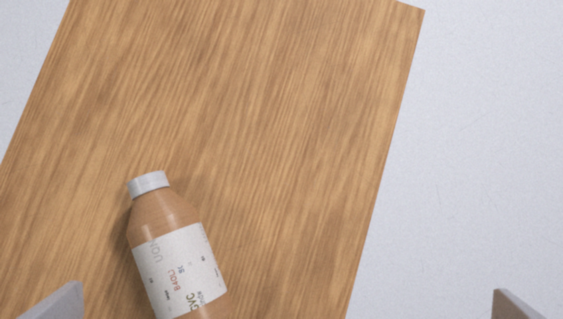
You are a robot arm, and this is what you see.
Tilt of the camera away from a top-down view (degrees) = 10
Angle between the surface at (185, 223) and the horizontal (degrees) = 43
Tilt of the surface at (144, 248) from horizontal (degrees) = 31
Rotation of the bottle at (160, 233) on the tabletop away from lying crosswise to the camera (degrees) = 67
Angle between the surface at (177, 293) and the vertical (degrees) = 85
